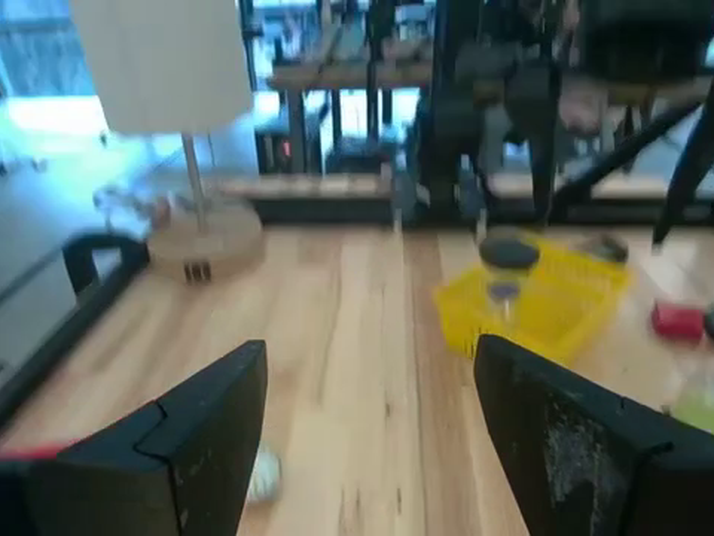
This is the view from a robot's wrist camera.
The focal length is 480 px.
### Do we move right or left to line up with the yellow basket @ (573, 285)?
It's right for the yellow basket @ (573, 285).

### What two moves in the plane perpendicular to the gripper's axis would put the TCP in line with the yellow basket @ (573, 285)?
It's 218 millimeters to the right and 112 millimeters down in the gripper's frame.

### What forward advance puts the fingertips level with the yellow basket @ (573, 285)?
331 millimeters.

